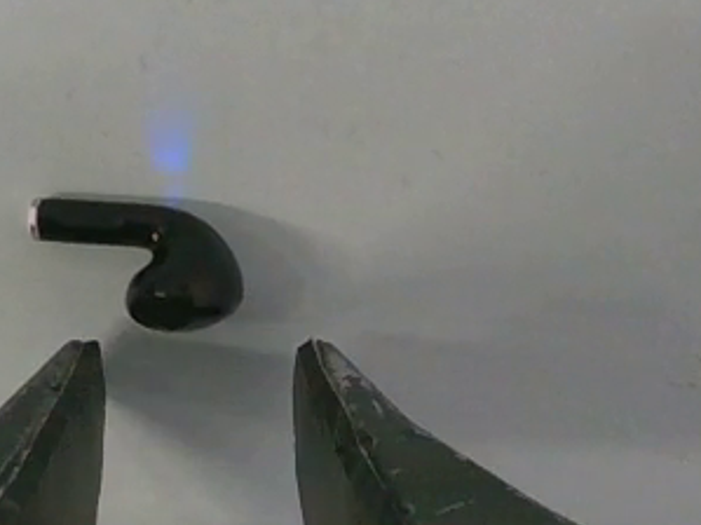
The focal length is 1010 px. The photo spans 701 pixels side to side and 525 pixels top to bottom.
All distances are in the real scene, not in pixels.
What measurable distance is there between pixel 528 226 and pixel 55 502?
0.288 feet

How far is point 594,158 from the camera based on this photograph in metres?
0.16

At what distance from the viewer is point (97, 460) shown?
0.13m

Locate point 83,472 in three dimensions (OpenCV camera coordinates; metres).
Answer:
(-0.031, 0.025, 0.115)

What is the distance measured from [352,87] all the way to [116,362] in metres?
0.05

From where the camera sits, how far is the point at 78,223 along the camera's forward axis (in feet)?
0.46

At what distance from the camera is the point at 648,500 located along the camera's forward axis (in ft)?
0.58

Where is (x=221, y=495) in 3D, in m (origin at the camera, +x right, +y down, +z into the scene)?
(-0.021, 0.037, 0.160)

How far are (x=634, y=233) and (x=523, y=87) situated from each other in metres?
0.03

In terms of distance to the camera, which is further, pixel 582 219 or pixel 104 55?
pixel 582 219

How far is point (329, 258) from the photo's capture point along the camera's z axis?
152mm

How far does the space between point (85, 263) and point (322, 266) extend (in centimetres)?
3.5

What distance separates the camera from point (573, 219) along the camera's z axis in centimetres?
15.8

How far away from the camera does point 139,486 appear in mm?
157

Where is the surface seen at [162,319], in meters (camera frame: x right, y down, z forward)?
(-0.027, 0.008, 0.140)

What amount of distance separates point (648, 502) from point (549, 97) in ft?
0.23

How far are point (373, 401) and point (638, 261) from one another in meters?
0.06

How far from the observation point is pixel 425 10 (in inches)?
5.67

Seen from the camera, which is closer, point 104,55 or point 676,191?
point 104,55

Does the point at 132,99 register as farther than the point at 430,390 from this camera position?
No

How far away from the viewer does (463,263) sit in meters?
0.16
